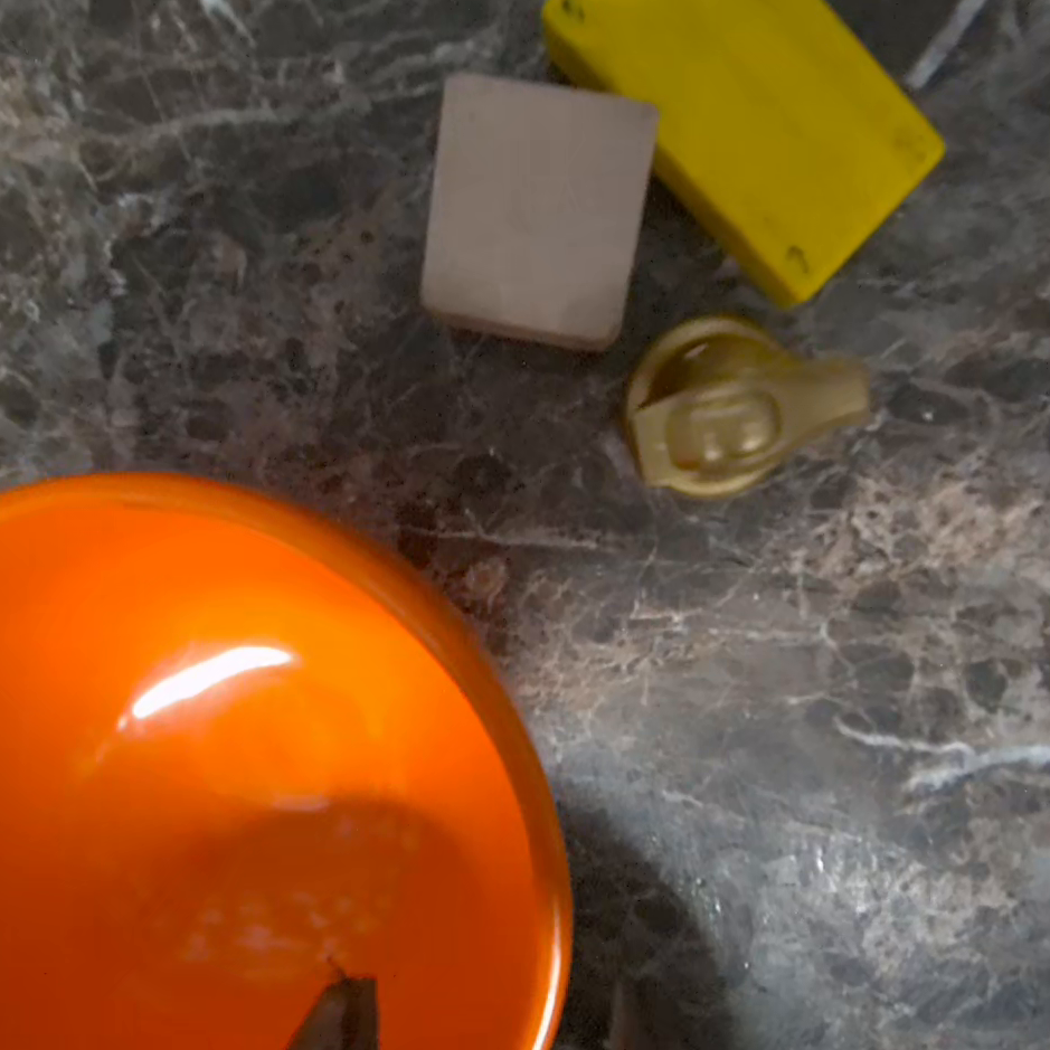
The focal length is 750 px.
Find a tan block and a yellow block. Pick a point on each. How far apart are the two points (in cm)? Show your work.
Tan block: pixel (535, 214), depth ≈ 10.7 cm
Yellow block: pixel (745, 85), depth ≈ 11.4 cm
Offset in the image plane ≈ 3.9 cm
Depth offset = 11.4 - 10.7 = 0.7 cm
Straight-line distance = √(offset in the image plane² + depth offset²) = √(3.9² + 0.7²) = 4.0 cm
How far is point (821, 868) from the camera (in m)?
0.156
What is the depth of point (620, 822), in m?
0.158
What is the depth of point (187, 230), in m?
0.142
